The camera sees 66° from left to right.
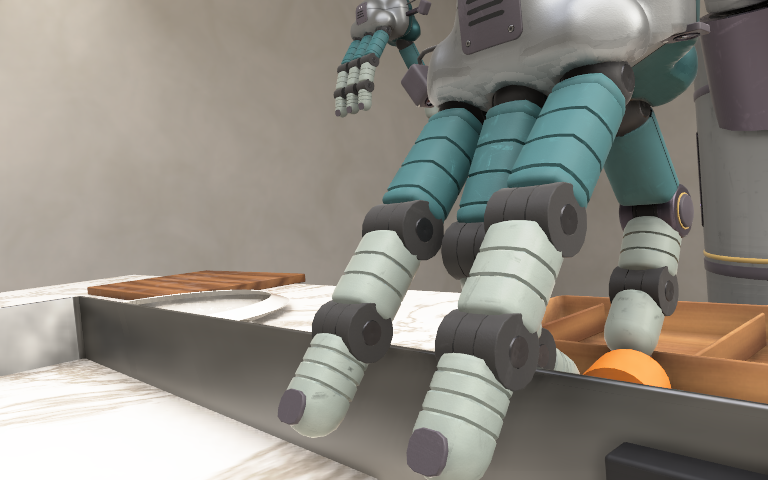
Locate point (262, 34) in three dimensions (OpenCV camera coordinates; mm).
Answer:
(-671, -1134, 3235)

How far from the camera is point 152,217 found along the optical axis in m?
2.80

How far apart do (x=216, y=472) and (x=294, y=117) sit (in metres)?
3.19

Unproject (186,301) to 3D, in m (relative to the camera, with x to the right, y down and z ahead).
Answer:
(-0.346, 0.108, 1.026)

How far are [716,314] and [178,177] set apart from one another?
2.76 metres

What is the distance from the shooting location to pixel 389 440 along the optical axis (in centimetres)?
28.7

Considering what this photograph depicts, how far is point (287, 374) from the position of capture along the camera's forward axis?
1.146 ft

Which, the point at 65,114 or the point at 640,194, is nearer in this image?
the point at 640,194

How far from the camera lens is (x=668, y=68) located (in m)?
0.31

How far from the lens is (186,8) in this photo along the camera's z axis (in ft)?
9.65

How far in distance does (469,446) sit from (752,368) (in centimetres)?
22.5

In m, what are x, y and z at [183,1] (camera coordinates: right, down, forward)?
(-1.003, -1.193, 2.931)

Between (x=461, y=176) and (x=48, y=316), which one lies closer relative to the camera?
(x=461, y=176)

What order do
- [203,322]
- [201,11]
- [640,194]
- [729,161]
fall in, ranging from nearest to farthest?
[640,194] < [203,322] < [729,161] < [201,11]

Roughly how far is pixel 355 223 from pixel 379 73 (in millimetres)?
1009

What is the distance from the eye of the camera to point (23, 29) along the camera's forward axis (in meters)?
2.45

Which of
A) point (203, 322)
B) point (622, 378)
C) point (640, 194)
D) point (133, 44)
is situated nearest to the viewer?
point (622, 378)

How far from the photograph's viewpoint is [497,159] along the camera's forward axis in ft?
0.86

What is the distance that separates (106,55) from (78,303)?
2.41 m

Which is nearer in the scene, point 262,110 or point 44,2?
point 44,2

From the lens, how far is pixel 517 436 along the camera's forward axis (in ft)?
0.76

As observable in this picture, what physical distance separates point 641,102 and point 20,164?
268.5 centimetres

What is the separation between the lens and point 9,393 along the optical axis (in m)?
0.53
